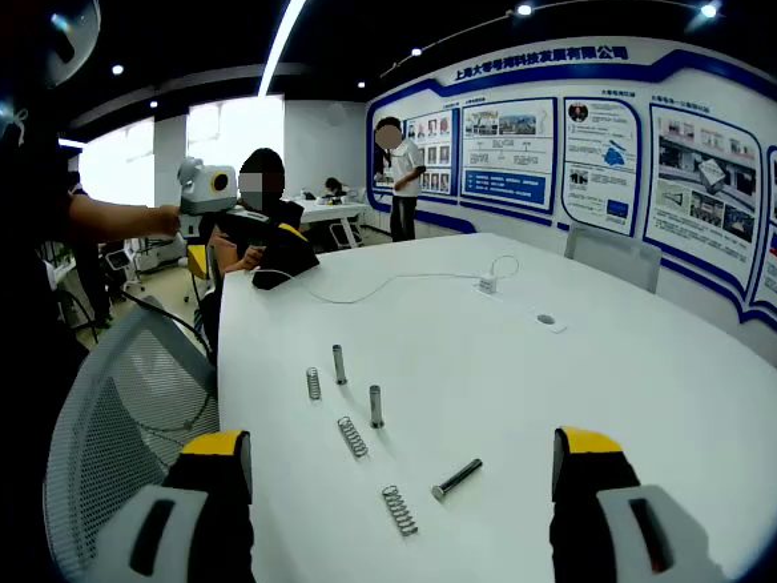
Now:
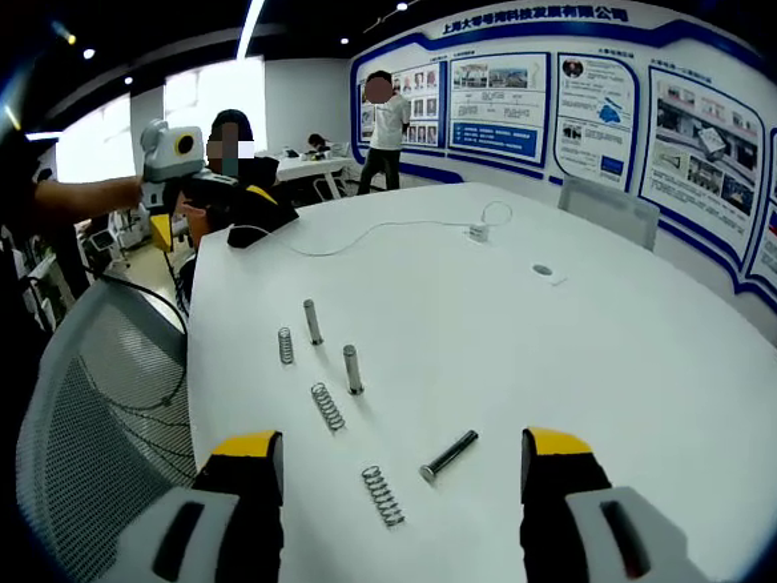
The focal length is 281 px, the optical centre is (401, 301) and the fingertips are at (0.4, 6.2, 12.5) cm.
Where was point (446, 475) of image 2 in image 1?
[454, 495]
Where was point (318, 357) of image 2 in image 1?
[343, 395]
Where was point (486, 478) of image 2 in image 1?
[488, 498]
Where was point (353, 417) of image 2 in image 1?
[375, 446]
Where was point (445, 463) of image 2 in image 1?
[453, 485]
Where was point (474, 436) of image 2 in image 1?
[478, 464]
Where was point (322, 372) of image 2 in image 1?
[347, 407]
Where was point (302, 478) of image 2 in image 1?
[329, 496]
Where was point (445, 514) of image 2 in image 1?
[453, 527]
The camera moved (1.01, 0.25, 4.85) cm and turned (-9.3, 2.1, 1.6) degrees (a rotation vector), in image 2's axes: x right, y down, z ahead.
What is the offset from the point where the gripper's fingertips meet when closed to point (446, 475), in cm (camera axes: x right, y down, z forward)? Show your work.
In image 1: (454, 495)
Lens distortion: too large to triangulate
Estimated depth ≈ 19.6 cm
Right of the camera ≈ 3.7 cm
Down from the camera ≈ 14.3 cm
From the fingertips = (right, down, depth) − fingertips = (3.7, 14.3, 19.6) − (0.4, 6.2, 12.5) = (3.3, 8.1, 7.1) cm
If I closed now, would that point be between the fingertips? no
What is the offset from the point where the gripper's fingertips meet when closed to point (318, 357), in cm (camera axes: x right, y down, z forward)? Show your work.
In image 1: (343, 395)
Lens distortion: small
With the camera's turn undone = (343, 395) rotated by (9.3, -2.1, -1.6) degrees = (337, 349)
Disparity in x = 337 − 318 = 19 px
Pixels from centre = 337 − 401 = -64 px
Depth = (focal length × move right − pixels from centre × move ahead) / disparity = (281 × 1.01 − (-64) × 4.85) / 19 = (283.81 − (-310.4)) / 19 = 594.21 / 19 = 31.3 cm
Right of the camera ≈ -9.6 cm
Down from the camera ≈ 6.5 cm
From the fingertips = (right, down, depth) − fingertips = (-9.6, 6.5, 31.3) − (0.4, 6.2, 12.5) = (-10.0, 0.3, 18.8) cm
If I closed now, would that point be between the fingertips? no
